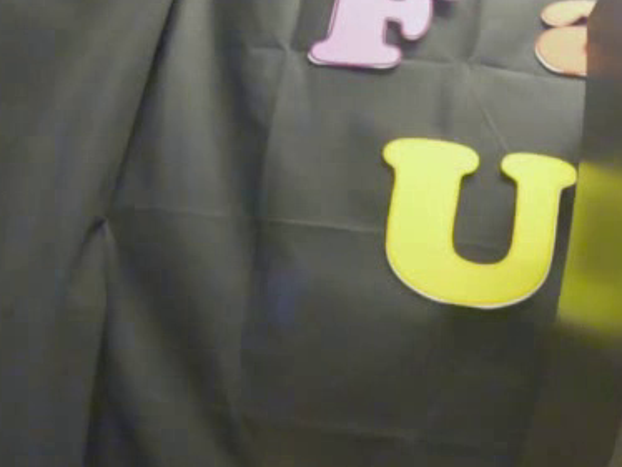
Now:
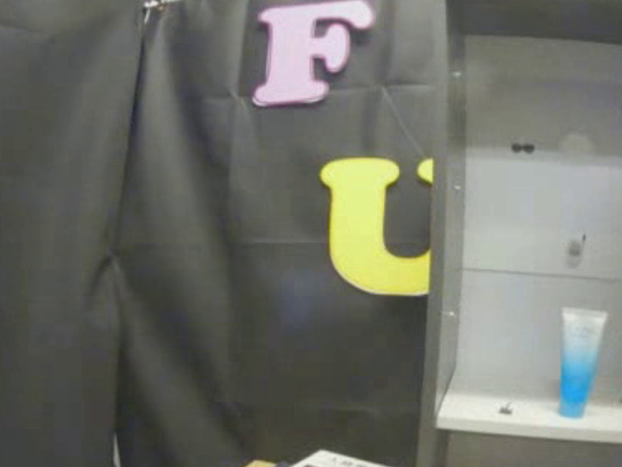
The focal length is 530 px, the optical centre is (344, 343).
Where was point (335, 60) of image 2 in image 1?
[413, 28]
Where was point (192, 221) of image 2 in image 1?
[214, 188]
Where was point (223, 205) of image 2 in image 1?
[256, 173]
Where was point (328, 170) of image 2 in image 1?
[394, 148]
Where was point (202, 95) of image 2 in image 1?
[245, 44]
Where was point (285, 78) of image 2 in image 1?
[351, 38]
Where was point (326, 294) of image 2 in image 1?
[371, 295]
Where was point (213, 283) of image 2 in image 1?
[232, 266]
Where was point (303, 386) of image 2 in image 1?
[330, 402]
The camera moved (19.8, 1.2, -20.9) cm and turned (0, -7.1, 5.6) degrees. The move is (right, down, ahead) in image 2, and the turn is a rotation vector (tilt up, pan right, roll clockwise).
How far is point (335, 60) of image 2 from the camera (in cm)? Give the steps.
Same point in image 1: (413, 28)
Lens distortion: too large to triangulate
Estimated depth ≈ 108.6 cm
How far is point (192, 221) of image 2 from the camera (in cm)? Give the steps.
Same point in image 1: (214, 188)
Lens distortion: too large to triangulate
Estimated depth ≈ 117.1 cm
